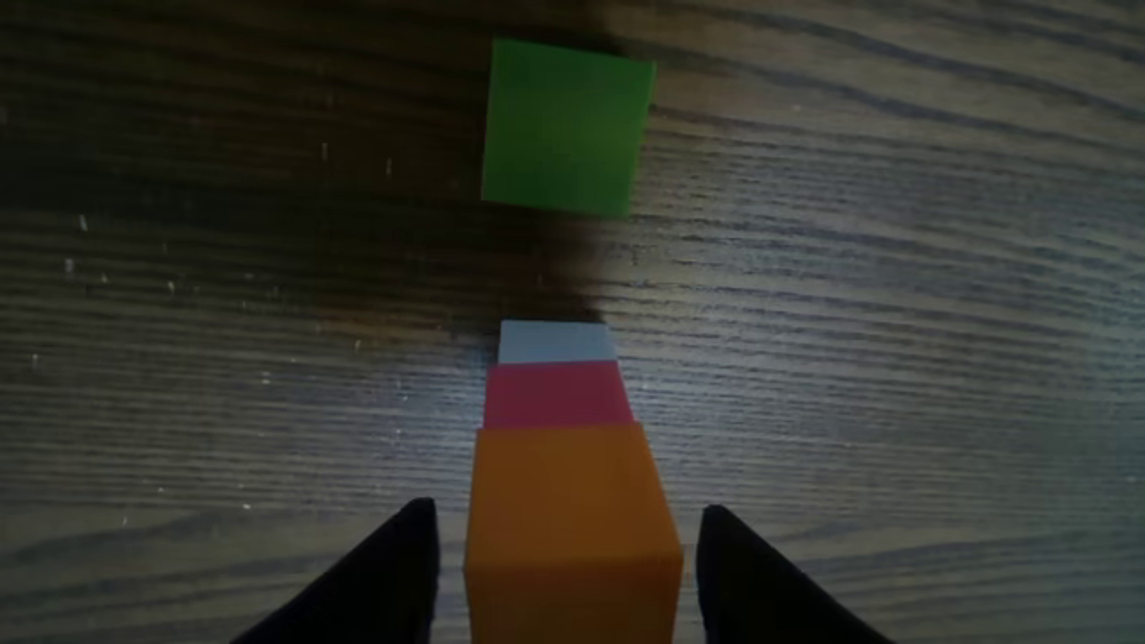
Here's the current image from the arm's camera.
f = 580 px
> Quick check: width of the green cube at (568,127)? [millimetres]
around 26mm
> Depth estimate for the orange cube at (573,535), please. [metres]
around 0.07m
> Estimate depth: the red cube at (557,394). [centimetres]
around 10cm
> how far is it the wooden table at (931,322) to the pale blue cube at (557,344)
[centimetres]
around 10cm
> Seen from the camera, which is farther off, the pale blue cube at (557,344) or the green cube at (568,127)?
the pale blue cube
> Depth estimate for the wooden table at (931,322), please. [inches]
around 6in
